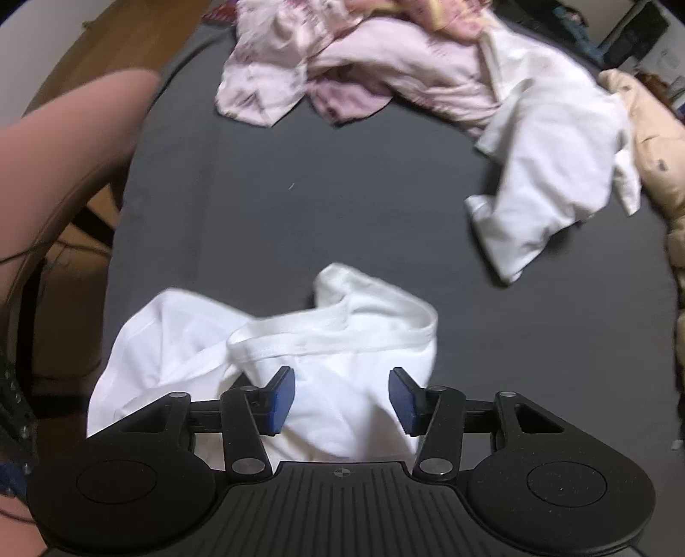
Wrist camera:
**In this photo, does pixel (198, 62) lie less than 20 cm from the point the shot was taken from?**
no

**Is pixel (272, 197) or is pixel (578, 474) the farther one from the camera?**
Pixel (272, 197) sits farther back.

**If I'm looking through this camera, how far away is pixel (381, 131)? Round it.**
I'd estimate 29 cm.

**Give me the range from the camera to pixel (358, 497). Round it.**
Around 5 cm.

